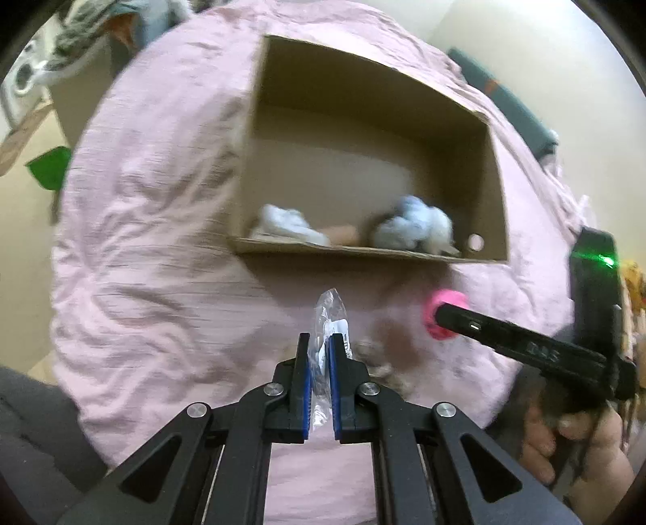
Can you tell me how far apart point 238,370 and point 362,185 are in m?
0.229

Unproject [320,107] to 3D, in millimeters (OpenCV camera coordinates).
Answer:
(0, -193, 242)

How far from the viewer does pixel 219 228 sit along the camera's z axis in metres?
0.217

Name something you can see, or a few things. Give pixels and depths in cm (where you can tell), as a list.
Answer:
- blue plush [412,226]: 21.8 cm
- white cloth [283,226]: 20.8 cm
- clear plastic packet [329,319]
- pink squishy toy [441,297]: 19.5 cm
- pink duvet [141,263]: 18.2 cm
- cardboard box [495,170]: 22.8 cm

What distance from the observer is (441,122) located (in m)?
0.244

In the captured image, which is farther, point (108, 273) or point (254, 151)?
point (254, 151)

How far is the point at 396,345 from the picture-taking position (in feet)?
0.760

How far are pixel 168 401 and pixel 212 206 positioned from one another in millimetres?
185

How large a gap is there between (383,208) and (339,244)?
76 mm

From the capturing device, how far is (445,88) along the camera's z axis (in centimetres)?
75.6

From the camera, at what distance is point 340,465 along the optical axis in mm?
162

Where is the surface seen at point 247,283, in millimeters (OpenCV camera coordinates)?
(-60, 8, 202)

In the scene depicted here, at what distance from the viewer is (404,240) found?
0.227 m

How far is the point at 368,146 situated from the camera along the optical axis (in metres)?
0.276

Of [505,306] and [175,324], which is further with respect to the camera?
[505,306]

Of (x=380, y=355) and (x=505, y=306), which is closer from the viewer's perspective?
(x=380, y=355)

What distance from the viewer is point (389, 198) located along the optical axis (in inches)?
11.06

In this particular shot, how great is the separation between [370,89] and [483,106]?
3.237ft
